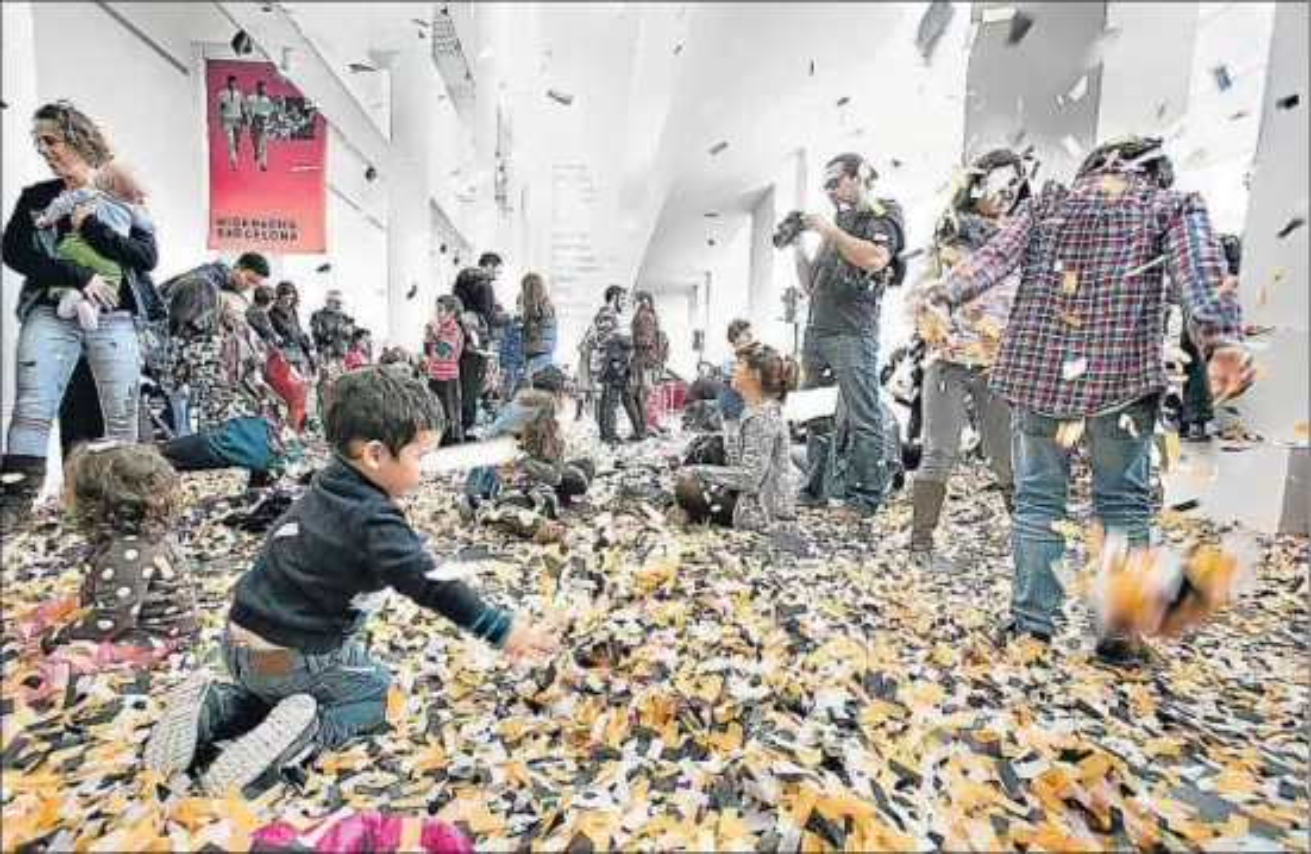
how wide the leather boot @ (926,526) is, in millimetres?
103 mm
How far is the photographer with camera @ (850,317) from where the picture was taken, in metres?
4.980 m
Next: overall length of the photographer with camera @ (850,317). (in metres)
1.748 m
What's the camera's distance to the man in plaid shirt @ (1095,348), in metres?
3.081 m
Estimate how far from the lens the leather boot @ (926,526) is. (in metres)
4.414 m
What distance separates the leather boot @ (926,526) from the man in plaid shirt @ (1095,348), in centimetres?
150.2 cm
